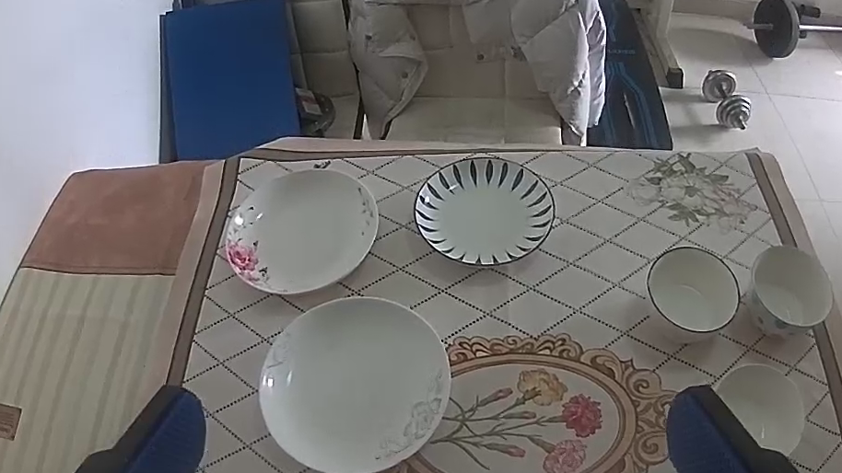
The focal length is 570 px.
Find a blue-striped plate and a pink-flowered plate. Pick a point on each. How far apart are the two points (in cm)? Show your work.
Blue-striped plate: pixel (485, 211), depth ≈ 74.1 cm
Pink-flowered plate: pixel (302, 228), depth ≈ 74.6 cm
Difference across the image ≈ 24.4 cm
Depth difference = 74.6 − 74.1 = 0.5 cm
Straight-line distance = √(difference across the image² + depth difference²) = √(24.4² + 0.5²) = 24.4 cm
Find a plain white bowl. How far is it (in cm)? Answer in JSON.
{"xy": [761, 404], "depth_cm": 53.6}
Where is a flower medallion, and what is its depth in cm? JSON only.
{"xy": [535, 418], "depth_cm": 56.2}
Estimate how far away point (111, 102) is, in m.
0.974
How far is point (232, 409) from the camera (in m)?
0.587
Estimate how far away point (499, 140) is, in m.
1.254
